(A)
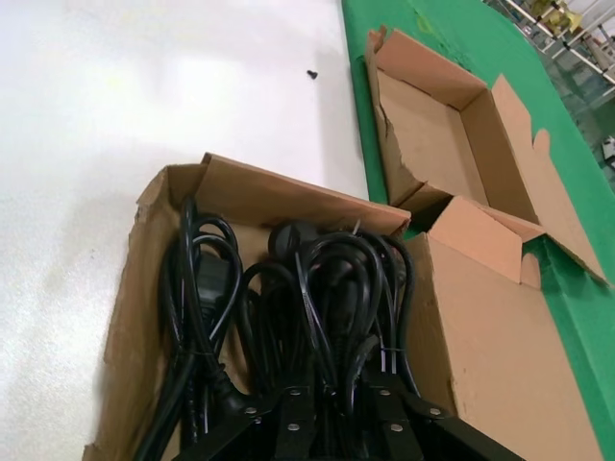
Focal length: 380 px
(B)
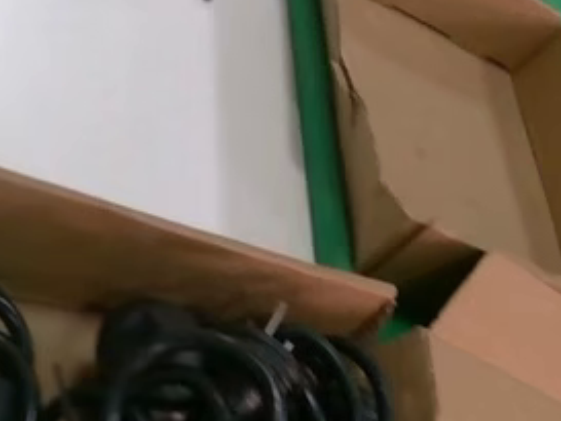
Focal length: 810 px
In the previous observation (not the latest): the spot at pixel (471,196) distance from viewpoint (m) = 0.470
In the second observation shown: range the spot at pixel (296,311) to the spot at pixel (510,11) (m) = 0.341
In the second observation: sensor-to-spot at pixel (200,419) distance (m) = 0.249
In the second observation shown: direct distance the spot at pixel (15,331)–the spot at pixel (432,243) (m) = 0.189
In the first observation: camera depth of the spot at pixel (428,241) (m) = 0.314
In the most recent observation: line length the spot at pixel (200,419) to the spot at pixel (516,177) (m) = 0.350
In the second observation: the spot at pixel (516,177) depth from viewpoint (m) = 0.539
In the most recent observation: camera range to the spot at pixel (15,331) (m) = 0.254
